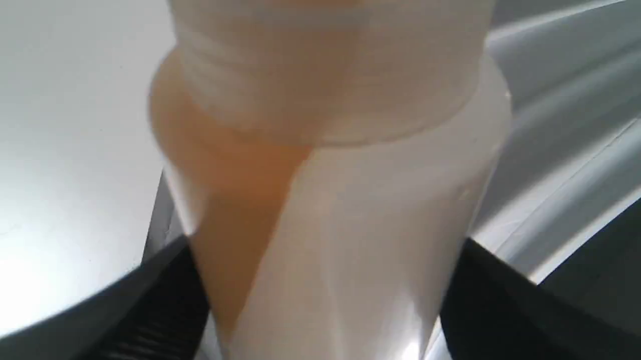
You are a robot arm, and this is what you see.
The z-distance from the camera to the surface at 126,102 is 0.38 m.
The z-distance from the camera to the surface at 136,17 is 0.35 m.
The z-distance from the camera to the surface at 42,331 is 0.07 m.
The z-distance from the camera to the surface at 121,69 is 0.36 m.
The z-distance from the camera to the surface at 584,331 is 0.07 m.
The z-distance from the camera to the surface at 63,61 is 0.30 m.
